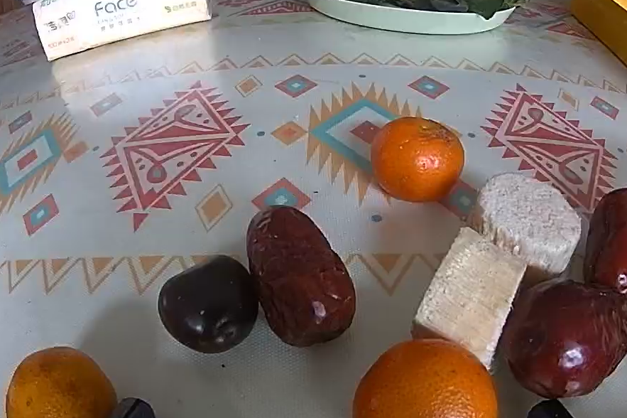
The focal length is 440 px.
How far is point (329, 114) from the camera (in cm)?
19.7
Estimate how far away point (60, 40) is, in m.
0.246
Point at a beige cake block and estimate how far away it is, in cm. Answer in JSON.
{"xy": [464, 307], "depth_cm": 10.3}
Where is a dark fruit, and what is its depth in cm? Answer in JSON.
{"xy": [207, 304], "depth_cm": 10.9}
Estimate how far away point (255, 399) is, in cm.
11.7
